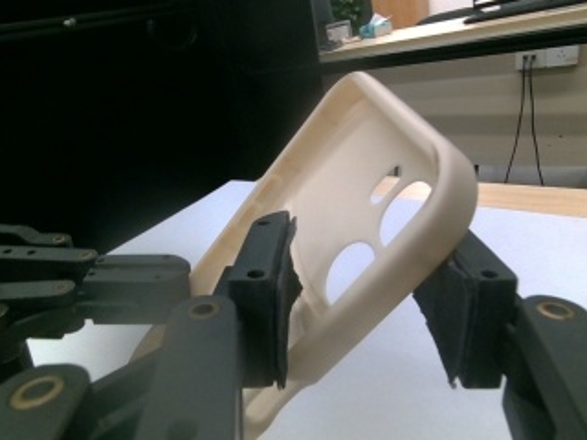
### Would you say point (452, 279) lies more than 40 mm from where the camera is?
yes

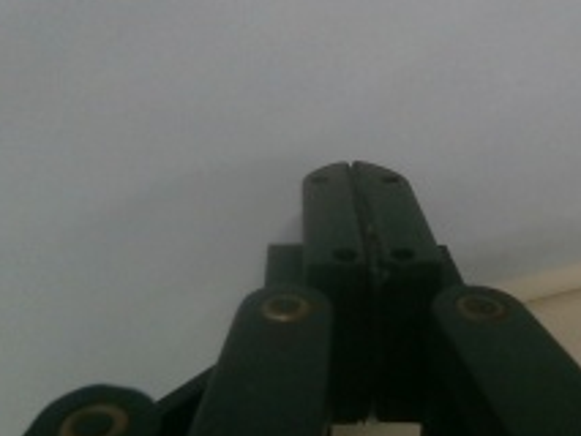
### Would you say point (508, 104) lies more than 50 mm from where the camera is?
yes

